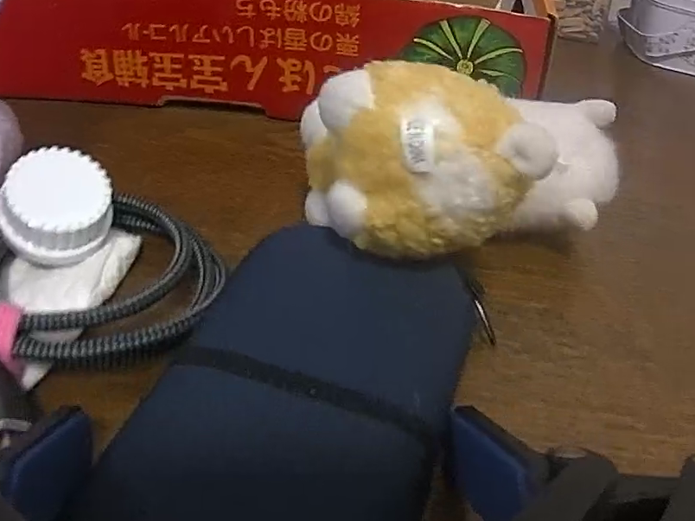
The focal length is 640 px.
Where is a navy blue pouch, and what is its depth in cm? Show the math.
Location: (294, 396)
Edge pixels: (149, 391), (435, 472)
Apparent size = sqrt((435 - 149)^2 + (472 - 391)^2) = 297 px
True size: about 6.9 cm
Depth = focal length * true size / apparent size = 640 * 6.9 / 297 = 14.9 cm
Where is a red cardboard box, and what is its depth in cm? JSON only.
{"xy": [268, 50], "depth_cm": 29.4}
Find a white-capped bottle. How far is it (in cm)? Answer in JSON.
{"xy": [56, 210], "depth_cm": 20.0}
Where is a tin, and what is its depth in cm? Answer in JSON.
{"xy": [691, 41], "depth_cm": 39.3}
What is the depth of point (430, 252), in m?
0.179
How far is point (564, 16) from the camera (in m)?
0.442
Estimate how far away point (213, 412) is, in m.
0.141
